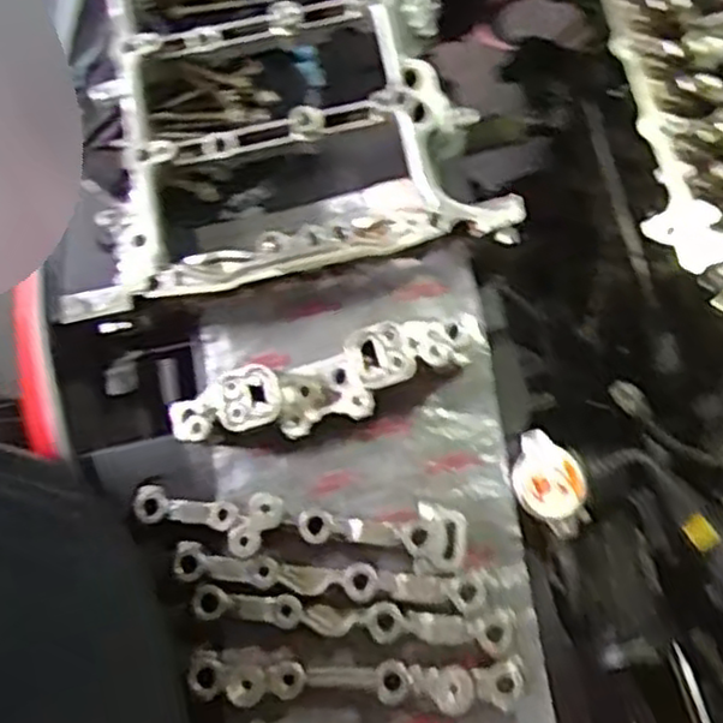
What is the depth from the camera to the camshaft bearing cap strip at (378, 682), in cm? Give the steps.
Edges: (187, 679), (524, 688)
True size across the view: about 18.3 cm
Apparent size = sqrt((524 - 187)^2 + (688 - 679)^2) = 337 px
Focal length: about 830 px
Depth = focal length * true size / apparent size = 830 * 18.3 / 337 = 45.1 cm
